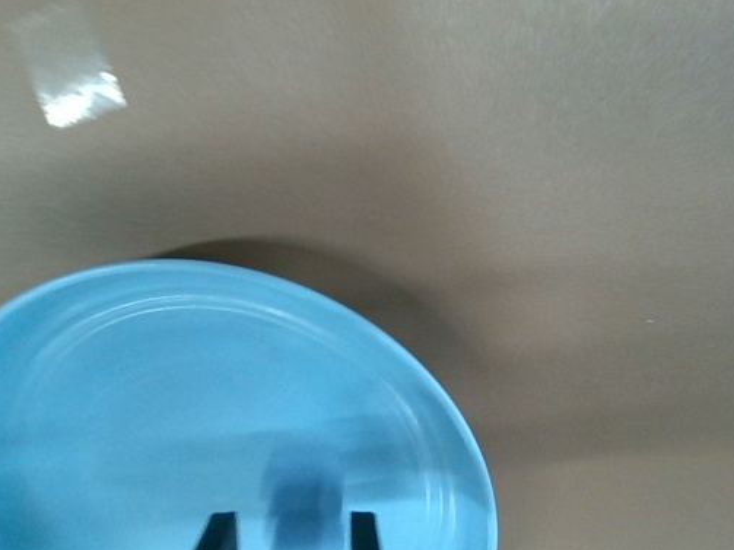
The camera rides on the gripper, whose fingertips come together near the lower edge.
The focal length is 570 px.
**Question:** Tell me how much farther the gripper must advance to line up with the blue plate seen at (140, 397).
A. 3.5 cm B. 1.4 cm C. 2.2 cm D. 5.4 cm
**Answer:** A. 3.5 cm

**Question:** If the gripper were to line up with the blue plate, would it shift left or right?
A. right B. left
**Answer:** B. left

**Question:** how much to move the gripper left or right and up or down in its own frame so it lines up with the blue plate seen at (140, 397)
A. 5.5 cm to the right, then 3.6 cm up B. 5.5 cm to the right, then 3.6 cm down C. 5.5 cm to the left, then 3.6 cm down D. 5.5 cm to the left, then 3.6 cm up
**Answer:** D. 5.5 cm to the left, then 3.6 cm up

